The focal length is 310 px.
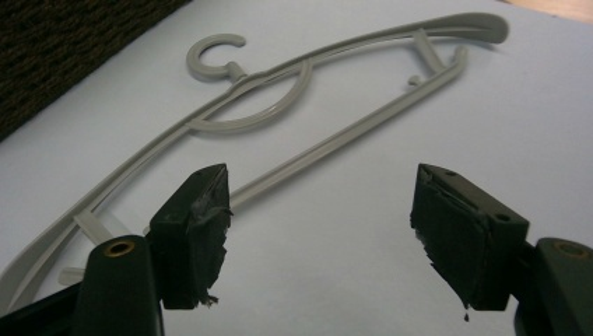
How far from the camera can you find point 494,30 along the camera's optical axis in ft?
0.867

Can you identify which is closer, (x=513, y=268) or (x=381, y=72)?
(x=513, y=268)

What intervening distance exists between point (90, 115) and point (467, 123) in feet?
1.057

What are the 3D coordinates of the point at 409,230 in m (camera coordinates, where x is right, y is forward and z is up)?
(0.074, 0.198, -0.041)

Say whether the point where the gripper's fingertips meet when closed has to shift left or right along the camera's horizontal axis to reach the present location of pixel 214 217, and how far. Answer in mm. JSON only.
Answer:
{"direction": "left", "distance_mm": 31}

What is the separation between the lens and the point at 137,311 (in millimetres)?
51

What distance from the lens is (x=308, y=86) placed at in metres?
0.268

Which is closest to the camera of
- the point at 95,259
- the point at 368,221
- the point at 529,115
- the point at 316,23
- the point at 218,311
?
the point at 95,259

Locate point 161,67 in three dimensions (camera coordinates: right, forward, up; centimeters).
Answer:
(-13.2, 29.7, 9.8)

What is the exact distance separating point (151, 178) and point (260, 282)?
11.8cm

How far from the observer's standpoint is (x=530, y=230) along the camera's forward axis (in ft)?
0.630

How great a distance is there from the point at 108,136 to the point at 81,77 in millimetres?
85

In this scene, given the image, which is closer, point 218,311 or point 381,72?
point 218,311

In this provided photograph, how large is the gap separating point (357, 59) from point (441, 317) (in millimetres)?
216

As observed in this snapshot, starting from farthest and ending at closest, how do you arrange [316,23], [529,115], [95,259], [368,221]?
[316,23] → [529,115] → [368,221] → [95,259]

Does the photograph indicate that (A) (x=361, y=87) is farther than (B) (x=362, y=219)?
Yes

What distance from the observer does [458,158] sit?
22.1 cm

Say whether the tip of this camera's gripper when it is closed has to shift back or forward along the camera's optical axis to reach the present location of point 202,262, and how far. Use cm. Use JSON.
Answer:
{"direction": "back", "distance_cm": 3.7}

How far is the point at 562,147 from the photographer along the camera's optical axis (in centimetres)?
21.9

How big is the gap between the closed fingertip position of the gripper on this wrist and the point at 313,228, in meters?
0.097

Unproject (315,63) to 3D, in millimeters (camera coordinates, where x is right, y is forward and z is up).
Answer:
(18, 280, 96)

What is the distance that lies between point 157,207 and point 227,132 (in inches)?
3.11

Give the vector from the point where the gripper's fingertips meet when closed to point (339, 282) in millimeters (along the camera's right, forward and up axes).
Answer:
(18, 73, -63)

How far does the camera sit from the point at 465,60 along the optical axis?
26.1 centimetres

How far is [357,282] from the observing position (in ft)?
0.606

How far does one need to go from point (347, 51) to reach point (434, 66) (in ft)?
0.258

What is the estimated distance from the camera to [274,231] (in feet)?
0.669
